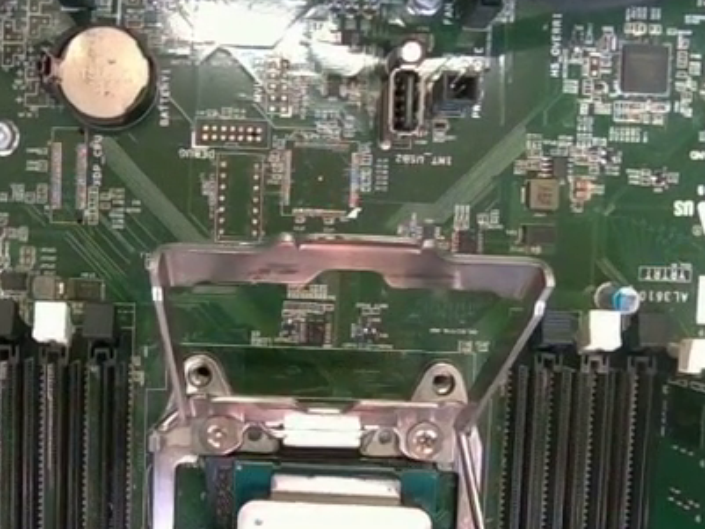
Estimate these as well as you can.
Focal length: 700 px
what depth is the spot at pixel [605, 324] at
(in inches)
5.9 inches
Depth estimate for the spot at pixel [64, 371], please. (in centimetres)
15.0 centimetres
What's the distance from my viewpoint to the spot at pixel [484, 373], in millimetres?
165 millimetres
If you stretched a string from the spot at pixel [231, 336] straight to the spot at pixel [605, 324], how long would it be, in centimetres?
8.1 centimetres
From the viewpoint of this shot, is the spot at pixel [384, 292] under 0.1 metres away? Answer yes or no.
No
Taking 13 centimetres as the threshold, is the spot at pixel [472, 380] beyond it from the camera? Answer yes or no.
Yes
